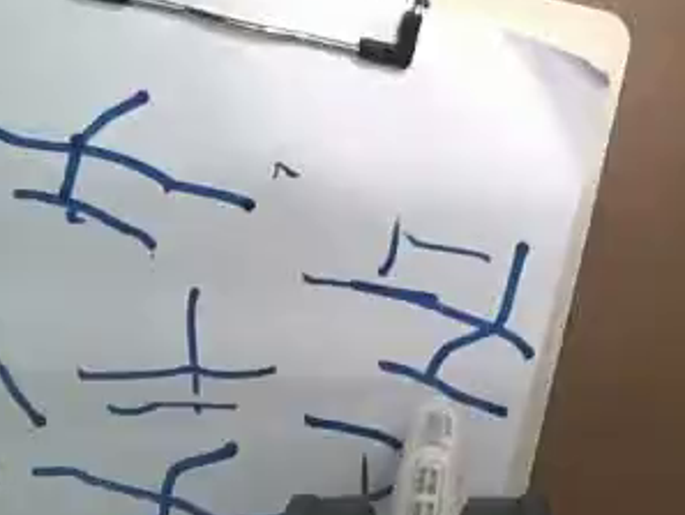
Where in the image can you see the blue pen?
[420,497]

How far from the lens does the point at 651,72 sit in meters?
0.26

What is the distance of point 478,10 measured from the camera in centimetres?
25.8

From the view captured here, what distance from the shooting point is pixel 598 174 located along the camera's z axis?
0.27 metres

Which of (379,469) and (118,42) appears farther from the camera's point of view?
(379,469)

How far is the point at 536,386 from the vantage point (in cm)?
27.7

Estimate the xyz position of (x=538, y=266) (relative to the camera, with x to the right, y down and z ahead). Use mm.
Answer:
(60, 3, 270)

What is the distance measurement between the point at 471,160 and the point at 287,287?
0.219 feet

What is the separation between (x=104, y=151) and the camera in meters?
0.26

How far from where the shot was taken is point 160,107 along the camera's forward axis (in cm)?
26.2

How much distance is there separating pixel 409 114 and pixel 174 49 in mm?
68

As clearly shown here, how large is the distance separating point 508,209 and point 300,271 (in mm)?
65

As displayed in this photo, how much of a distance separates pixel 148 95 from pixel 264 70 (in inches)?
1.29

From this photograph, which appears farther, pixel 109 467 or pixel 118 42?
pixel 109 467

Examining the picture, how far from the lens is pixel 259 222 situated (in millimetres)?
268

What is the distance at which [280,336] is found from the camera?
0.27 meters

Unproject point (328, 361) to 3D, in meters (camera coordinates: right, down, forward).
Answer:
(-0.004, 0.032, 0.276)
